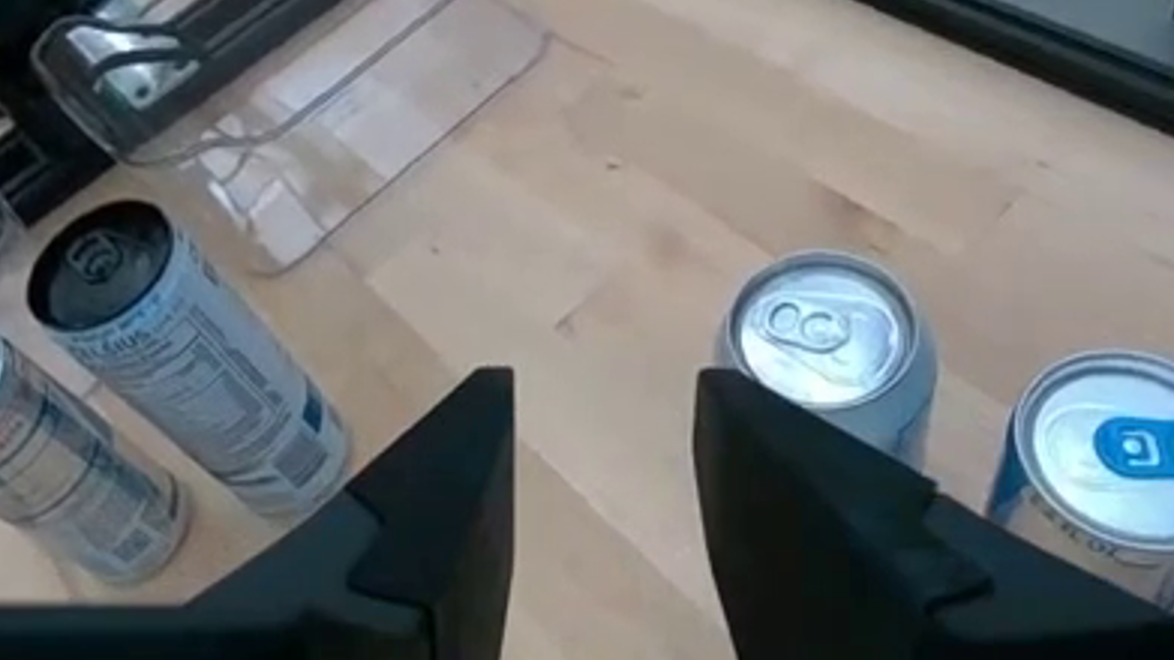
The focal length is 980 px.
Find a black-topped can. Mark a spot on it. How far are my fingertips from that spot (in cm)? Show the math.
Where the fingertips would meet: pixel (610, 397), depth ~ 10.9 cm
Black-topped can: pixel (136, 304), depth ~ 32.2 cm
Forward = object depth - fingertip depth = 32.2 - 10.9 = 21.3 cm
Right of the fingertips ~ -13.6 cm
Down from the fingertips ~ 0.6 cm
Total distance = sqrt(forward**2 + right**2 + down**2) = sqrt(21.3**2 + (-13.6)**2 + 0.6**2) = 25.3 cm
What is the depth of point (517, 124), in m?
0.55
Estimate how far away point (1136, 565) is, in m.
0.22
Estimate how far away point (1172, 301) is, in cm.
38.7
